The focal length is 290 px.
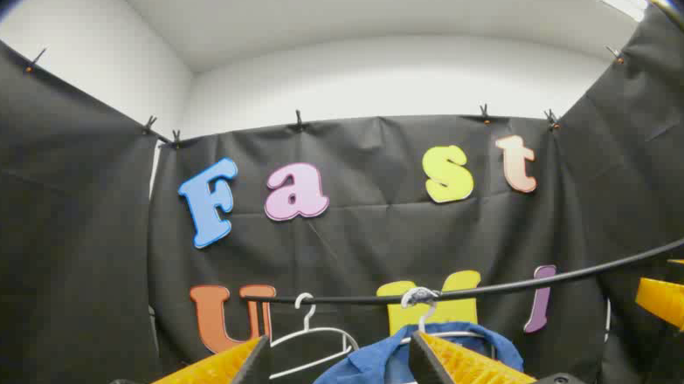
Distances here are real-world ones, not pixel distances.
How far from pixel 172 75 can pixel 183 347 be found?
2287 mm

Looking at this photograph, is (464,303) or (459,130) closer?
(464,303)

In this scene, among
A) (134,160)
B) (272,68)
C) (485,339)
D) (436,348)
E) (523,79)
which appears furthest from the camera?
(272,68)

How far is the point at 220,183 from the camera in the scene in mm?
934

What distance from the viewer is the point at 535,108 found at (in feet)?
4.570

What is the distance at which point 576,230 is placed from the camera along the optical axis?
2.261 ft

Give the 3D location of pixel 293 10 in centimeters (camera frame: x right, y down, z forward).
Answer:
(-37.4, -162.3, 171.0)

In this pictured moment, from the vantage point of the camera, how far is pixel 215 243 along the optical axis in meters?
0.845

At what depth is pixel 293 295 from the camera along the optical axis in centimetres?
76.8

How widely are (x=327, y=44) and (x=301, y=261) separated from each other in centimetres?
205.8

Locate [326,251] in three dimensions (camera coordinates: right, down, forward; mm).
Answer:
(-48, 205, 825)

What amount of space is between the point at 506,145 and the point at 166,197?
1.321 metres

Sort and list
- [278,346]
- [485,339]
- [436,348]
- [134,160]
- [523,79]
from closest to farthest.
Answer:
[436,348] < [485,339] < [278,346] < [134,160] < [523,79]

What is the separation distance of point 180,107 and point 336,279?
82.72 inches

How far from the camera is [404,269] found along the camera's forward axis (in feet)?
2.597

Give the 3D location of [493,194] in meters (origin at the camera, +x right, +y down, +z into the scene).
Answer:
(0.523, -0.001, 0.868)

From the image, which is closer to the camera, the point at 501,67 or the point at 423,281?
the point at 423,281

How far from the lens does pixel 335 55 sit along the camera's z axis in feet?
6.510

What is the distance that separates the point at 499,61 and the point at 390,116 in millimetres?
1406

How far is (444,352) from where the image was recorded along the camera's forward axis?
0.112 metres

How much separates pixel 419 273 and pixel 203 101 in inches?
84.98

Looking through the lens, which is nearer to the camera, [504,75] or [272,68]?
[504,75]

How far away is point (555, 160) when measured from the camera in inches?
33.67
